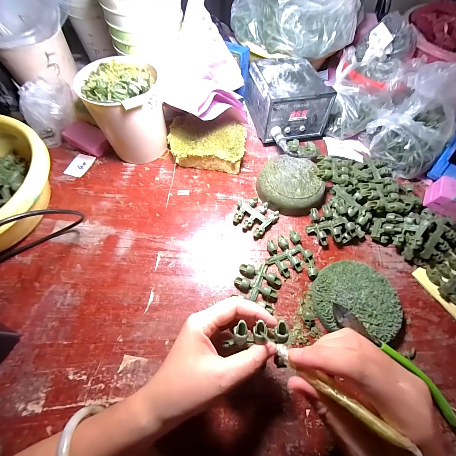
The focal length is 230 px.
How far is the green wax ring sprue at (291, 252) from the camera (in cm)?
33.0
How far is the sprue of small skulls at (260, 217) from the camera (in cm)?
36.2
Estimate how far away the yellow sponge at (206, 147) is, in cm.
41.2
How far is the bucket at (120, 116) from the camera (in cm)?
37.7
